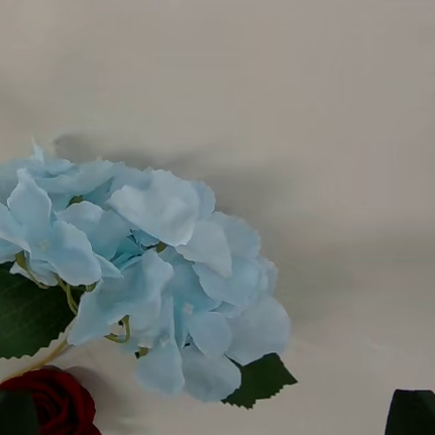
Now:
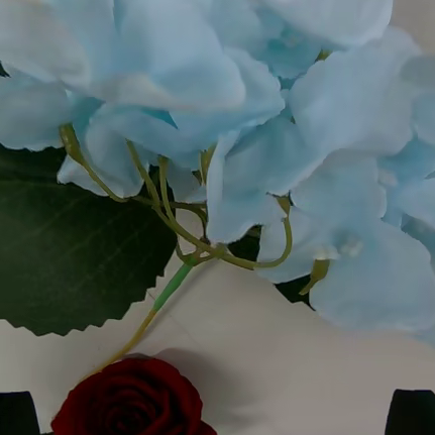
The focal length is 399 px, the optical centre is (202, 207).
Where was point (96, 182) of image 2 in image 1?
[31, 276]
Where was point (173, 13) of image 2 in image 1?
[74, 232]
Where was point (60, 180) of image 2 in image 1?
[11, 271]
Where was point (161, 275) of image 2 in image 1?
[63, 331]
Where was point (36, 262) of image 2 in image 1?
out of view
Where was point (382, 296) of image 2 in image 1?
[166, 372]
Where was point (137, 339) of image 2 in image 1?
[54, 356]
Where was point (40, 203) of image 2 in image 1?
out of view
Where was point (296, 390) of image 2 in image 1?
[167, 411]
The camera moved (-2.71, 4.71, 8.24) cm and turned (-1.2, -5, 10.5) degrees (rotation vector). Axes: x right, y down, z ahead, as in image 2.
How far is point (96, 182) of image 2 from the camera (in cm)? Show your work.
In image 1: (31, 276)
Lens distortion: small
With the camera's turn undone = (31, 276) rotated by (1.2, 5, -10.5) degrees = (85, 291)
Disparity in y = 291 - 182 = 109 px
Pixels from centre = 291 - 207 = 84 px
Depth = (focal length * move down - pixels from centre * move ahead) / disparity = (399 * 4.71 - 84 * 8.24) / 109 = (1879.29 - 692.16) / 109 = 1187.13 / 109 = 10.9 cm
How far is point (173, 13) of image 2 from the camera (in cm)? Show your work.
In image 1: (74, 232)
Lens distortion: small
With the camera's turn undone = (74, 232) rotated by (1.2, 5, -10.5) degrees = (117, 242)
Disparity in y = 242 - 13 = 229 px
Pixels from centre = 242 - 207 = 35 px
Depth = (focal length * move down - pixels from centre * move ahead) / disparity = (399 * 4.71 - 35 * 8.24) / 229 = (1879.29 - 288.4) / 229 = 1590.89 / 229 = 6.9 cm
